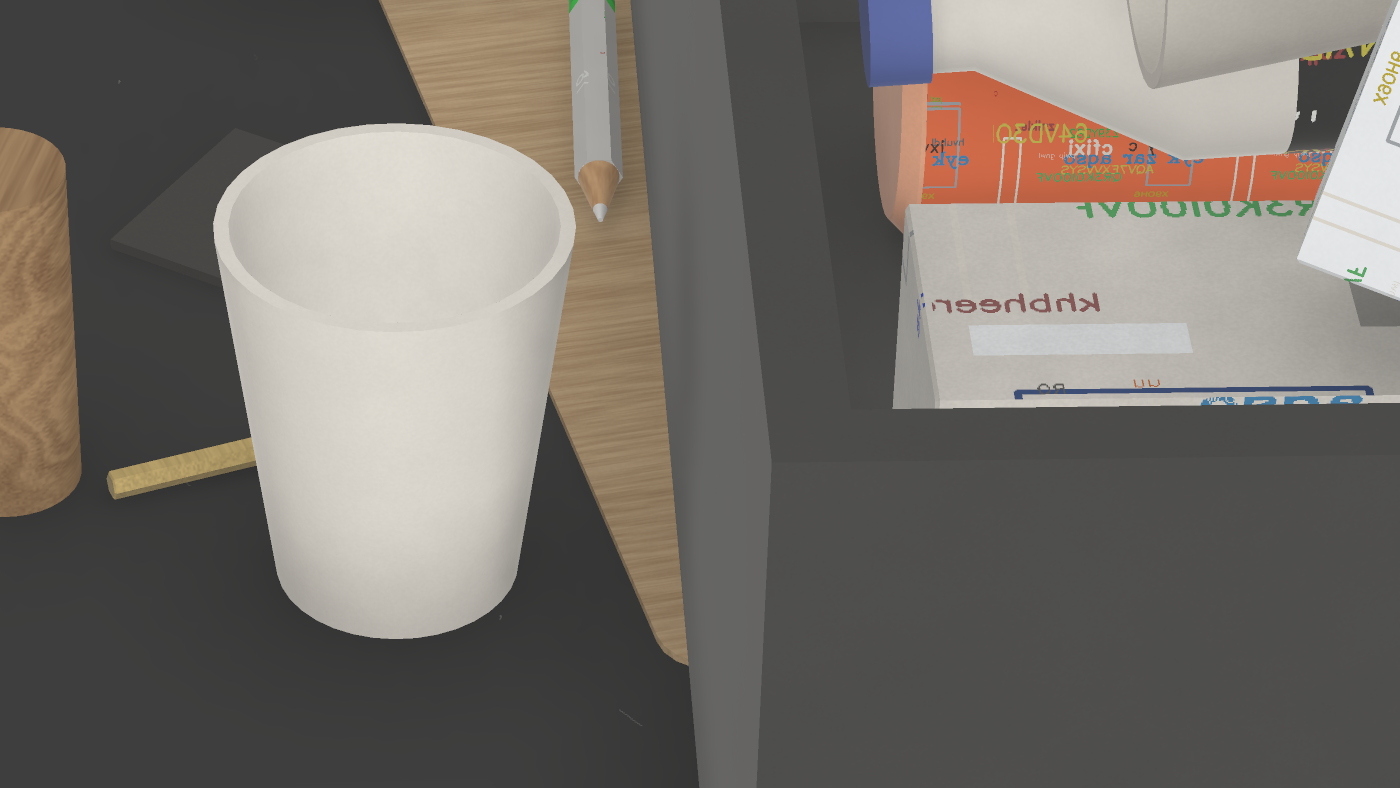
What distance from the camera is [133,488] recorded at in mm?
1101

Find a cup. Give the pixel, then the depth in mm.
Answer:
(395,407), 1023 mm

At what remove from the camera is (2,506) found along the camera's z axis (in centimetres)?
109.5

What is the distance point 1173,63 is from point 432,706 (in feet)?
0.645

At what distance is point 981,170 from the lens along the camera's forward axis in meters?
1.139

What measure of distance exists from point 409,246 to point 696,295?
0.263 ft

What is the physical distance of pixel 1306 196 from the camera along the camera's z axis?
3.773 feet

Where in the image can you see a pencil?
(595,101)

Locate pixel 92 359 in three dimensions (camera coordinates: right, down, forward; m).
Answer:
(-0.132, -0.008, 1.142)

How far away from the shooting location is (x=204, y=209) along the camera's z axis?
1.184 m

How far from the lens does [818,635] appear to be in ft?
2.823

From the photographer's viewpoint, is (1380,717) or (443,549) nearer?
(1380,717)

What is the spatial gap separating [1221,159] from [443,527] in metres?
0.204

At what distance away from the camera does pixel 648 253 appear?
1176 mm

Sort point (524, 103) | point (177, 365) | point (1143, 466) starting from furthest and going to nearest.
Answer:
point (524, 103), point (177, 365), point (1143, 466)

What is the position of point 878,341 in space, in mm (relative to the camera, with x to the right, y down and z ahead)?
(39, -11, 1147)

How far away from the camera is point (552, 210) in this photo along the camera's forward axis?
104.7 centimetres

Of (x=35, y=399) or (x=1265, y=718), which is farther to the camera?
(x=35, y=399)

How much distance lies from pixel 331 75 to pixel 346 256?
0.166 metres
